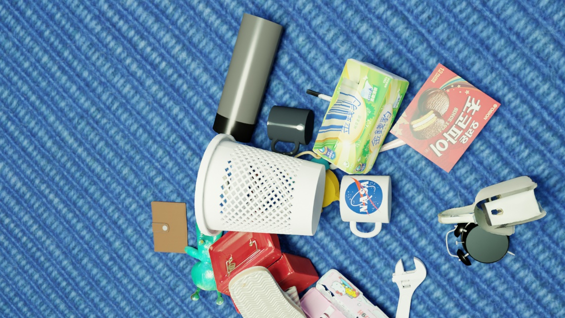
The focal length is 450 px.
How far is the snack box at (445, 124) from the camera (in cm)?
85.2
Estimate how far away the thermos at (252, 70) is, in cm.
91.7
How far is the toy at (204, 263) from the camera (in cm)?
101.5
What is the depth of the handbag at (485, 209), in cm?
81.1
